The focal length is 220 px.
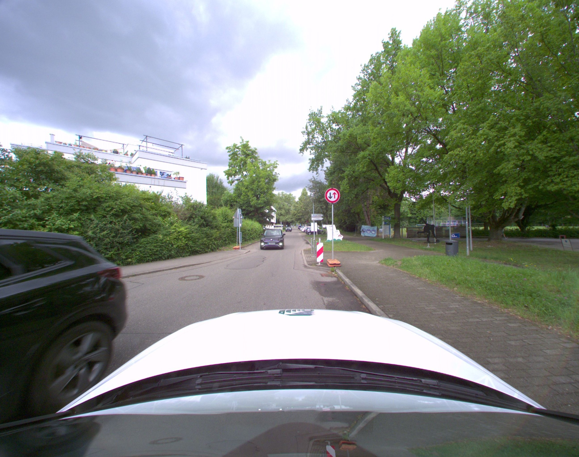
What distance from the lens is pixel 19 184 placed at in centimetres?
707

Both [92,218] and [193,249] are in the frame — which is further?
[193,249]

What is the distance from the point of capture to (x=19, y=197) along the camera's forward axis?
666 centimetres

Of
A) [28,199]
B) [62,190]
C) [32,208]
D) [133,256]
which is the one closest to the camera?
[133,256]

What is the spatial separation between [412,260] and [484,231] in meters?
30.5

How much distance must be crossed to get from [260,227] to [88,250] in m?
26.2

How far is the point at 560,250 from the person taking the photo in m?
12.8

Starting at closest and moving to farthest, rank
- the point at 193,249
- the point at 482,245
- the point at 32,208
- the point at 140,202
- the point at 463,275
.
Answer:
the point at 463,275, the point at 32,208, the point at 140,202, the point at 193,249, the point at 482,245

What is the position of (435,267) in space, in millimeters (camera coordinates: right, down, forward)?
(3903, 1100, 5969)

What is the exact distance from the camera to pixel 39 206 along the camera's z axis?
271 inches

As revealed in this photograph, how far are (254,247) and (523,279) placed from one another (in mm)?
16096

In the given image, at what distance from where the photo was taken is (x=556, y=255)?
1169cm

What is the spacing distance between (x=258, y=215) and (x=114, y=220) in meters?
23.5

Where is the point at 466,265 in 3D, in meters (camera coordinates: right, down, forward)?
(4.67, 1.03, 5.85)

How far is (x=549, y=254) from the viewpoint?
12155 mm

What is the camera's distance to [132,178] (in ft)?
52.0

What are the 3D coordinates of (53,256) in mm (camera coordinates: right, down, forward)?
(-2586, 306, 2331)

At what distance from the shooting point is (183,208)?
13.1 meters

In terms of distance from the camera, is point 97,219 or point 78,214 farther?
point 97,219

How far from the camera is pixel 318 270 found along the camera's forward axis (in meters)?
8.02

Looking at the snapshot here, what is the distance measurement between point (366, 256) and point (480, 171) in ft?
23.7

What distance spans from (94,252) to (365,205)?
40.8m

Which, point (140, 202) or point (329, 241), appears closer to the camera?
point (140, 202)
